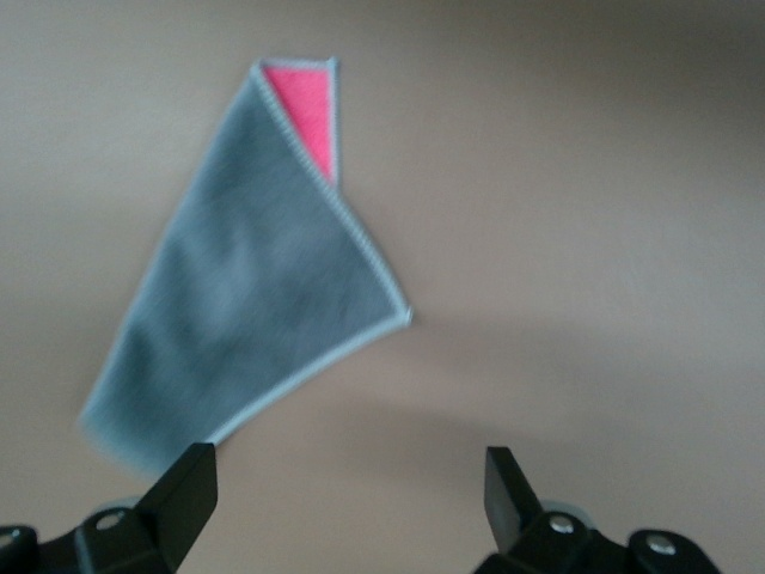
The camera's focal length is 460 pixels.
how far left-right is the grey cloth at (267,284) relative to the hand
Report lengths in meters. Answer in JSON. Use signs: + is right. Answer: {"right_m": -0.063}
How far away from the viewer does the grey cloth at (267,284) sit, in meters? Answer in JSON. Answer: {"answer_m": 0.294}
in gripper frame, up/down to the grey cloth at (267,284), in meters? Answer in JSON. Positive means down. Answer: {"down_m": -0.047}
